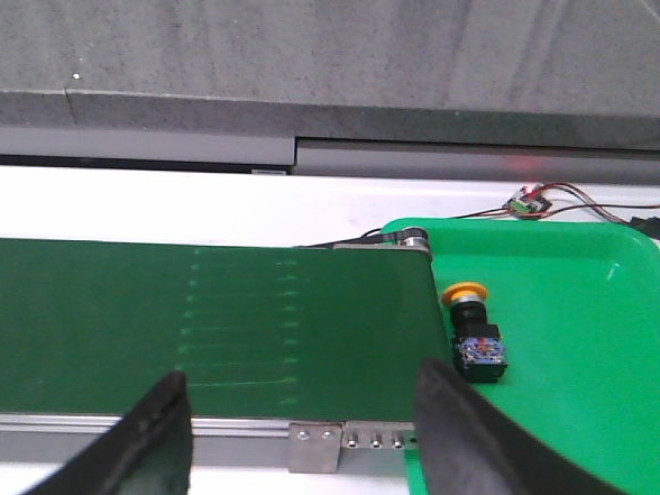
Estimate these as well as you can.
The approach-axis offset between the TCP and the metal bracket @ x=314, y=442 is 0.19 metres.
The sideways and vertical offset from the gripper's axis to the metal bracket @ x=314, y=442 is 0.01 metres to the right and 0.16 metres down.
